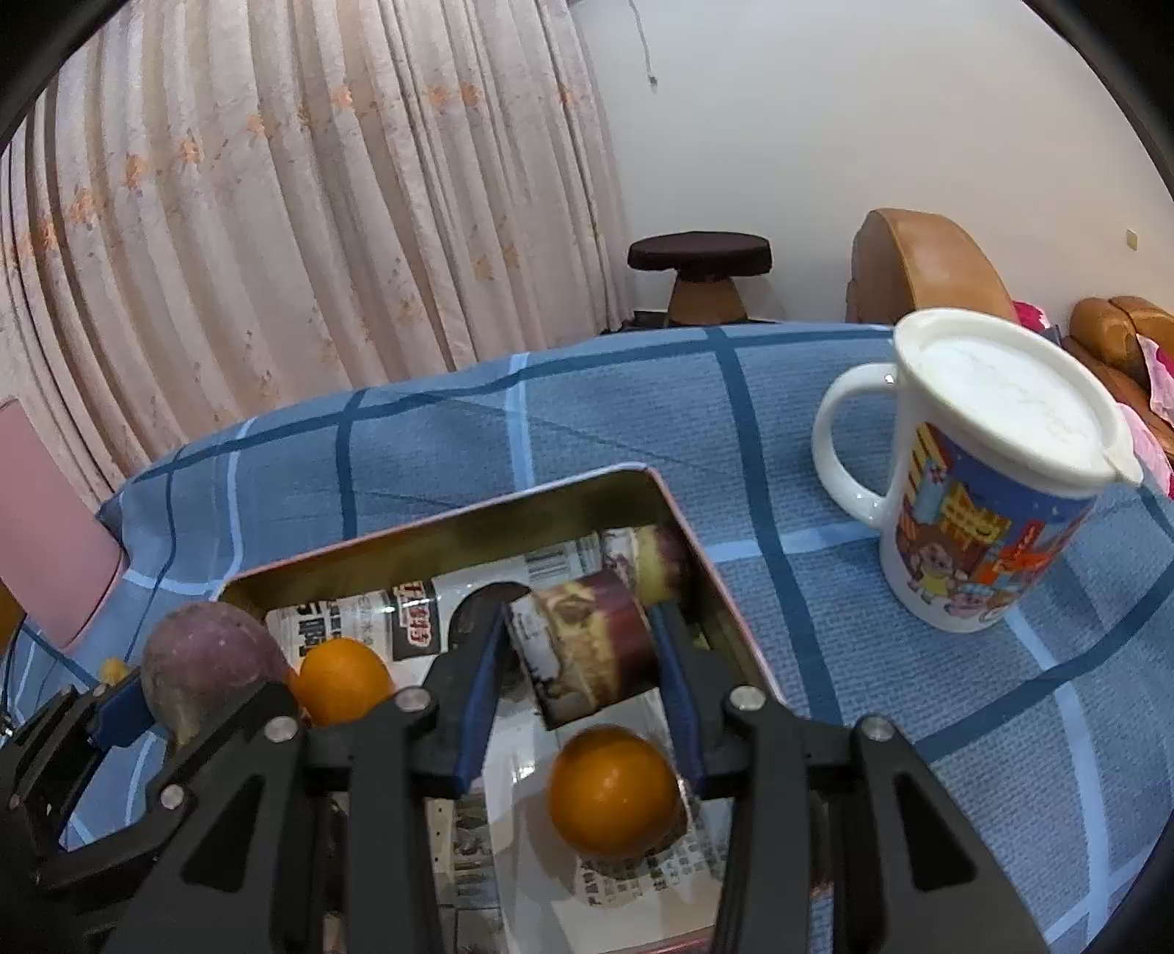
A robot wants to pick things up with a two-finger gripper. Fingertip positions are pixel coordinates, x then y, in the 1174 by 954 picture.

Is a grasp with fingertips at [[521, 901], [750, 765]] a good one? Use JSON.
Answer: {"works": false, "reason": "blocked"}

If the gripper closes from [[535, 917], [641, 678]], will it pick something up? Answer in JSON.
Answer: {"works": true}

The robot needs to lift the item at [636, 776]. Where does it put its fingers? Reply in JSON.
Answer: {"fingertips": [[522, 834], [702, 759]]}

